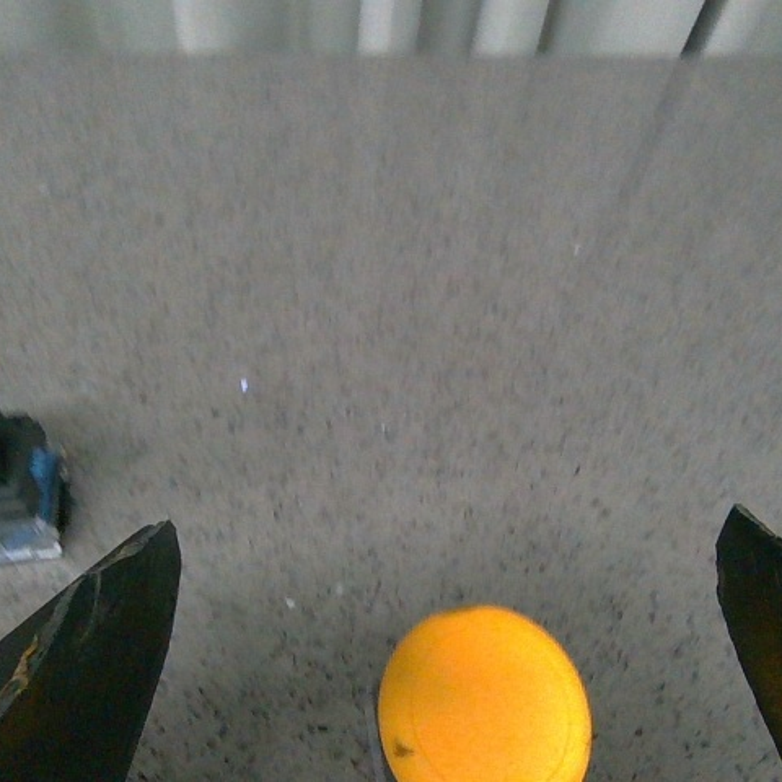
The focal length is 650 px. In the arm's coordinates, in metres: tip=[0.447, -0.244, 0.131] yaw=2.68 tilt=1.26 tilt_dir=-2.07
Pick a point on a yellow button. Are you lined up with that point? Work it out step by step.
Yellow button: pixel (481, 696)
Where the gripper would land if it went straight down: (367, 713)
Offset right in the image ≈ 0.012 m
Offset up in the image ≈ -0.016 m, ignoring height (the point only appears above the landing spot because of the viewpoint)
Image right, in the arm's axes = (cos(yaw), sin(yaw)) = (cos(2.68), sin(2.68)) = (-0.895, 0.445)
Image up, in the arm's axes = (-sin(yaw), cos(yaw)) = (-0.445, -0.895)
Move = offset right × image right + offset up × image up = 0.012 × (-0.895, 0.445) + (-0.016) × (-0.445, -0.895) = (-0.004, 0.020) m
Target = tip + move = (0.447, -0.244) + (-0.004, 0.020) = (0.443, -0.224) m
Distance to move = √((-0.004)² + 0.020²) = 0.02040 m
Lined up (within 0.02 m)? 0.02040 ≥ 0.02, so no
